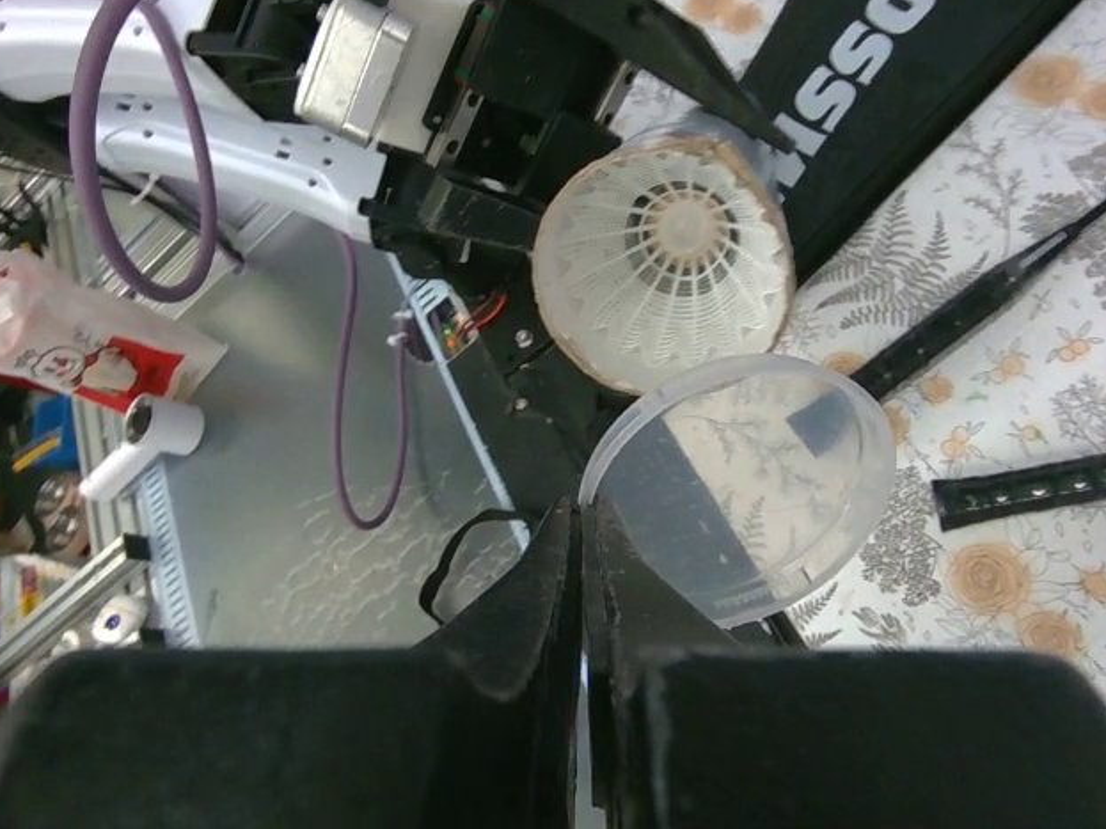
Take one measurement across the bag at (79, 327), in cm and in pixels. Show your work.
Physical size ≈ 9.9 cm
Endpoints: (52, 389), (95, 292)
Size in pixels = √((95 − 52)² + (389 − 292)²) = 106 px
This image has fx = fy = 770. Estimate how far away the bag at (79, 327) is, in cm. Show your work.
Distance from the camera = focal length × physical size ÷ size in pixels = 770 × 9.9 ÷ 106 = 71.9 cm
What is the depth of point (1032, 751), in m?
0.030
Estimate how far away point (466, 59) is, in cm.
28.1
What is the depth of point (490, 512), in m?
0.586
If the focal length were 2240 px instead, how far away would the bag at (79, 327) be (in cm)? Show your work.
Distance from the camera = focal length × physical size ÷ size in pixels = 2240 × 9.9 ÷ 106 = 209.2 cm
